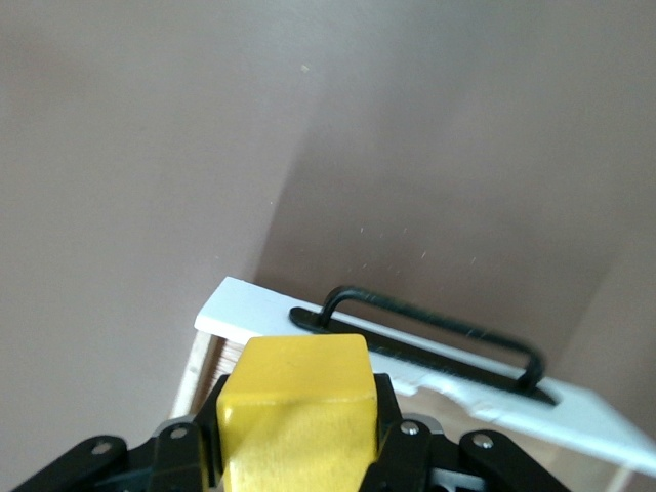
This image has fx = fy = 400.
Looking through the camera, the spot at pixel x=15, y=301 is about 414 millimetres away.
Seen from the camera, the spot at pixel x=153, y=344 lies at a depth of 429 millimetres.
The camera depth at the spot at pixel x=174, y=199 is 392 millimetres.
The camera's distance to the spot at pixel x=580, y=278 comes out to 422 millimetres.
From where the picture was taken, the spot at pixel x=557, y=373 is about 453 millimetres away.
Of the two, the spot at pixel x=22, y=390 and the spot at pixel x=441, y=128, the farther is the spot at pixel x=22, y=390.
